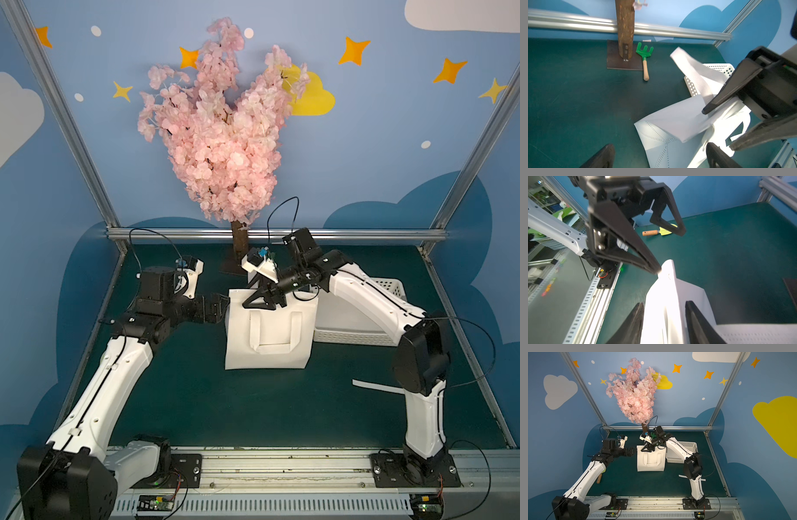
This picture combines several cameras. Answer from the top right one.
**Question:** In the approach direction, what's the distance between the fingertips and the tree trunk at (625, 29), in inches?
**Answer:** 10.4 inches along the approach axis.

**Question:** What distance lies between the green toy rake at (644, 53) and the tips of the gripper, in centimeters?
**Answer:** About 37.8 centimeters.

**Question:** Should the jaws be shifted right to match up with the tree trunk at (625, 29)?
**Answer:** no

